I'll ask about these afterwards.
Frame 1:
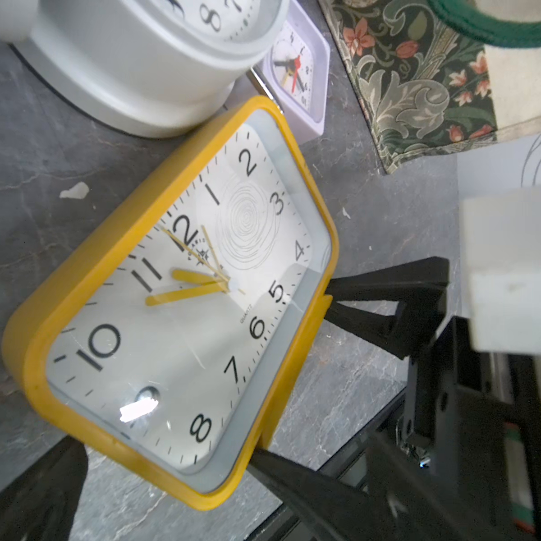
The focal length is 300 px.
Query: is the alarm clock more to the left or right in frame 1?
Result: left
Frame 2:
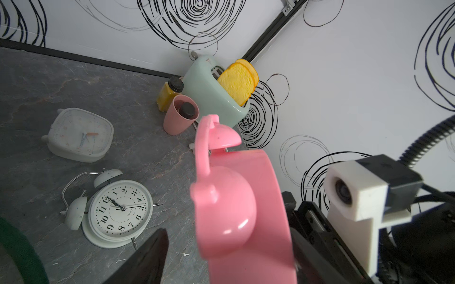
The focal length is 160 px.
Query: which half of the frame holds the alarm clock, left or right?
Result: left
